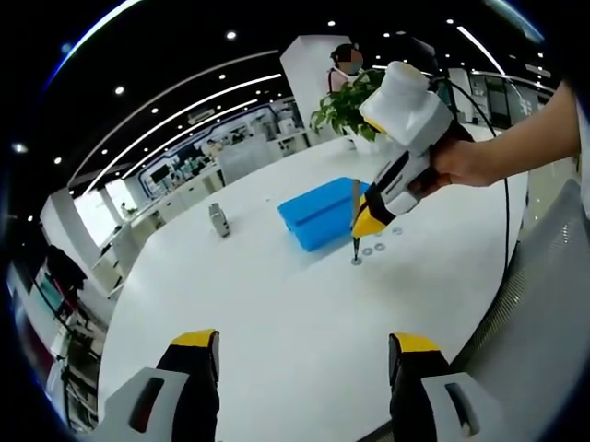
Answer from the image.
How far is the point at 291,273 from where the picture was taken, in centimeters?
31 cm
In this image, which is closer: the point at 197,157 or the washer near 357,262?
The washer near 357,262
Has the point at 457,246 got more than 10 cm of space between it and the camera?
Yep
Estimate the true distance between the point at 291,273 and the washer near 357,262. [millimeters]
104 mm
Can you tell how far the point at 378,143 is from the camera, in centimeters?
66 cm
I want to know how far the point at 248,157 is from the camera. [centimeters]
157 cm
